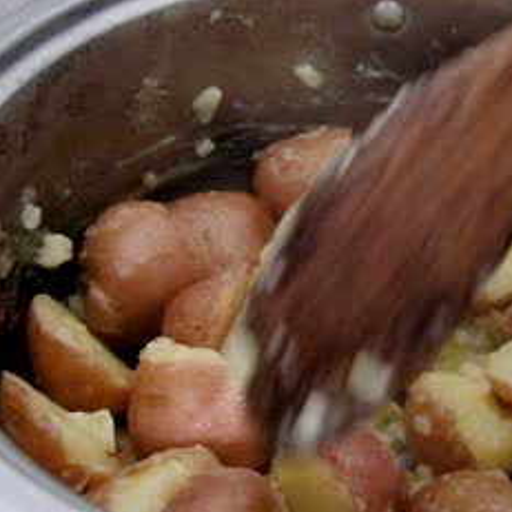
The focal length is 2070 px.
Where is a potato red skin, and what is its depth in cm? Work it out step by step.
Position in the image: (134, 271)
Edge pixels: (116, 344), (149, 202)
Span in the image = √((149 - 116)² + (344 - 202)²) = 146 px
Physical span ≈ 4.4 cm
Distance from the camera = focal length × physical span / span in the image = 2070 × 4.4 / 146 = 62.4 cm
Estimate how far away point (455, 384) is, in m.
0.611
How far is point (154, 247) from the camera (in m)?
0.629
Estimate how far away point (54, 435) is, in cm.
57.1
